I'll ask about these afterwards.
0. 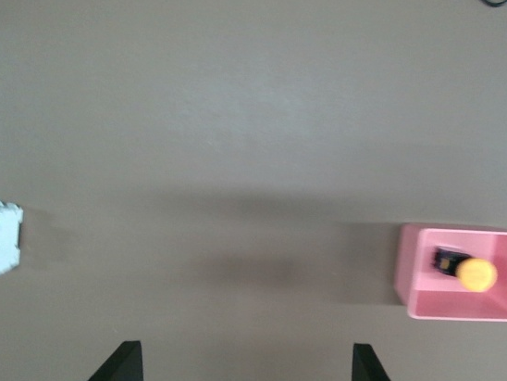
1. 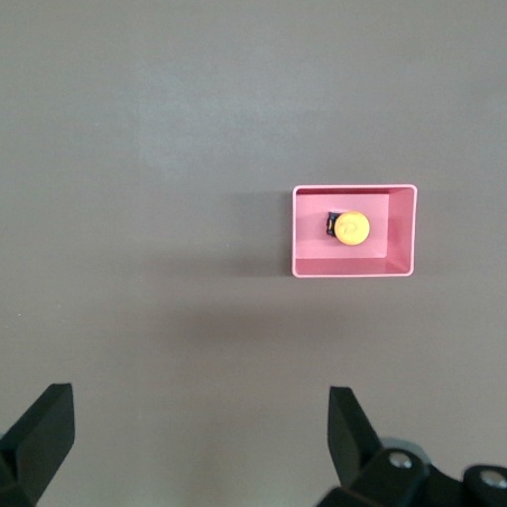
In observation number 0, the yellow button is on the right.
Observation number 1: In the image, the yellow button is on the right.
